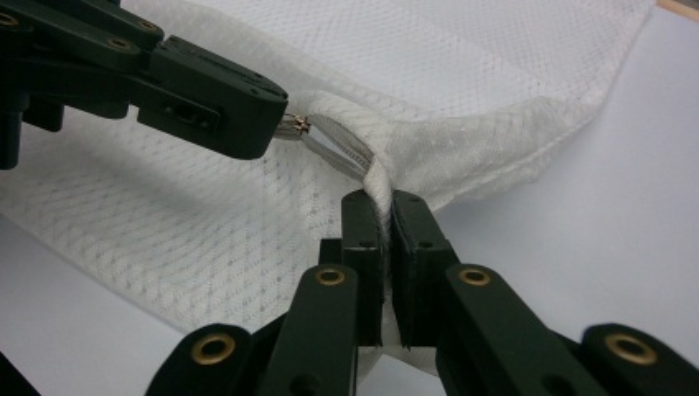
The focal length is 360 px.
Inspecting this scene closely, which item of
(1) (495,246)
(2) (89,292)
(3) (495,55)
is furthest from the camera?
(3) (495,55)

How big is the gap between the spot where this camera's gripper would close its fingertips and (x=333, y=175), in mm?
56

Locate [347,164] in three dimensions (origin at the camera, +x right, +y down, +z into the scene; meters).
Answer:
(-0.001, -0.014, 0.148)

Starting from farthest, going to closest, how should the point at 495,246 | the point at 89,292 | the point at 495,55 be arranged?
the point at 495,55 > the point at 495,246 > the point at 89,292

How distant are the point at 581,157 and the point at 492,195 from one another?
0.07 m

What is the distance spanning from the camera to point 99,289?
0.494 ft

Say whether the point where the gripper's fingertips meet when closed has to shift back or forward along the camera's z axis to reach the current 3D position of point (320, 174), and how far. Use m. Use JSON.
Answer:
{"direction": "forward", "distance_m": 0.055}

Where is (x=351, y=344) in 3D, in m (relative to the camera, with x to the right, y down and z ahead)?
(0.000, 0.022, 0.054)

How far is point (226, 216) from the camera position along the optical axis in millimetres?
173

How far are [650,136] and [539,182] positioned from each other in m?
0.10

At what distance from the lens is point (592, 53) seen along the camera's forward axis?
270 millimetres

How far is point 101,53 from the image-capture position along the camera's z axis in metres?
0.10

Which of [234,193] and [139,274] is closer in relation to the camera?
[139,274]

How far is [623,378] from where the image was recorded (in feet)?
0.16

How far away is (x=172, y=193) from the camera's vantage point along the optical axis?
0.18 meters

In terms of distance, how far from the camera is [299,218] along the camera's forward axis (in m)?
0.17

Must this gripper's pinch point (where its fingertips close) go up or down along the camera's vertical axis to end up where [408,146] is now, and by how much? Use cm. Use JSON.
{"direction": "up", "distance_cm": 2.5}

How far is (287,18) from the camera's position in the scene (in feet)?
0.82

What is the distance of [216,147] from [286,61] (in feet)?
0.44

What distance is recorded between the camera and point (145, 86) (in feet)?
0.35

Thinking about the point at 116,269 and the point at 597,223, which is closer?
the point at 116,269

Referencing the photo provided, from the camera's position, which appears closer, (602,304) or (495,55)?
(602,304)

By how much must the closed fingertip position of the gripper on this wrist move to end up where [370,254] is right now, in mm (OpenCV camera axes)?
(-4, 6, -36)

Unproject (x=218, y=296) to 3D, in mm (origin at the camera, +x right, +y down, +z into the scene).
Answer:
(-56, 42, 152)

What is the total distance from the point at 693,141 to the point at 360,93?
221 millimetres

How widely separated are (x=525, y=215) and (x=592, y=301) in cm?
4.9

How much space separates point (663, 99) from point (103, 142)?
1.186ft
